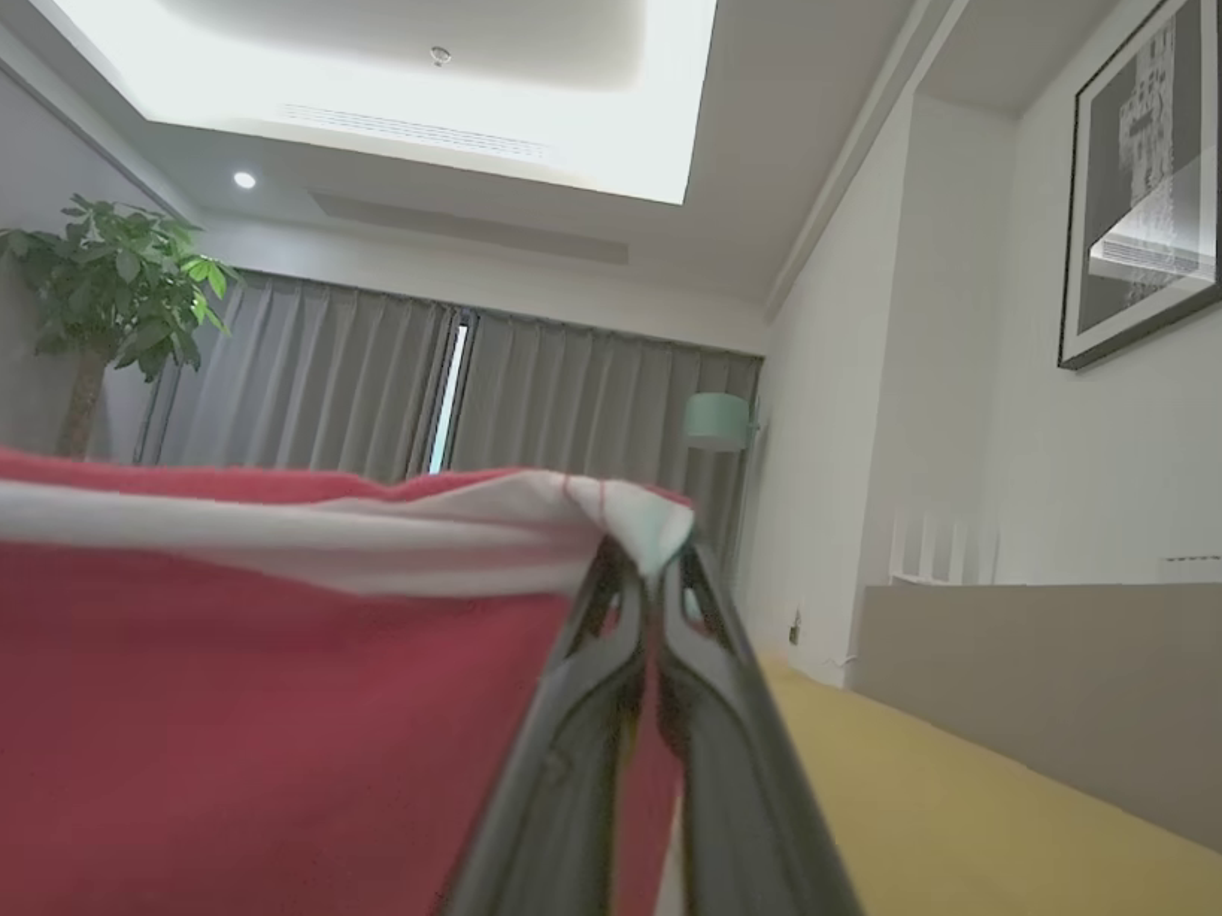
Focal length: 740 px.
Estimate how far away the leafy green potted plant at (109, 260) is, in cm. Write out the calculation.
Actual span ≈ 76.9 cm
Edges: (82, 195), (159, 378)
Span in pixels = √((159 − 82)² + (378 − 195)²) = 199 px
Distance = focal length × actual span / span in pixels = 740 × 76.9 / 199 = 286.0 cm
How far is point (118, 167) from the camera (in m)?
3.154
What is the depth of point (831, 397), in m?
2.228
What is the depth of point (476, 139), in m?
2.898
